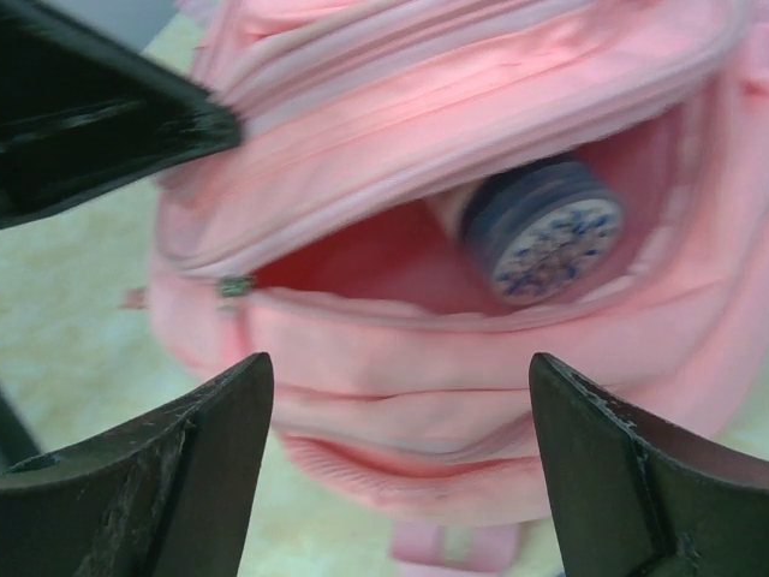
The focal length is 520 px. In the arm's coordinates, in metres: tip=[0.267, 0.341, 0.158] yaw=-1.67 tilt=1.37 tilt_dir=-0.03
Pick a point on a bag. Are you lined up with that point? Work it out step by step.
Bag: at (399, 96)
Going straight down, the gripper lands at: (446, 407)
Offset right in the image ≈ 0.007 m, after correcting for the viewing angle (in raw pixels, the point is left of the landing spot)
Offset up in the image ≈ 0.077 m
Image right, in the arm's axes = (cos(yaw), sin(yaw)) = (cos(-1.67), sin(-1.67)) = (-0.099, -0.995)
Image up, in the arm's axes = (-sin(yaw), cos(yaw)) = (0.995, -0.099)
Move = offset right · image right + offset up · image up = 0.007 · (-0.099, -0.995) + 0.077 · (0.995, -0.099) = (0.076, -0.015) m
Target = tip + move = (0.267, 0.341) + (0.076, -0.015) = (0.343, 0.326) m
Length of the move = √(0.076² + (-0.015)²) = 0.077 m
Lined up (within 0.02 m)? 0.077 ≥ 0.02, so no
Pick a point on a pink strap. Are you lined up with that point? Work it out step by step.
Pink strap: at (417, 540)
Going straight down, the gripper lands at: (446, 407)
Offset right in the image ≈ -0.041 m
Offset up in the image ≈ -0.040 m
Image right, in the arm's axes = (cos(yaw), sin(yaw)) = (cos(-1.67), sin(-1.67)) = (-0.099, -0.995)
Image up, in the arm's axes = (-sin(yaw), cos(yaw)) = (0.995, -0.099)
Move = offset right · image right + offset up · image up = -0.041 · (-0.099, -0.995) + (-0.040) · (0.995, -0.099) = (-0.036, 0.045) m
Target = tip + move = (0.267, 0.341) + (-0.036, 0.045) = (0.231, 0.386) m
Length of the move = √((-0.036)² + 0.045²) = 0.058 m
Lined up (within 0.02 m)? 0.058 ≥ 0.02, so no
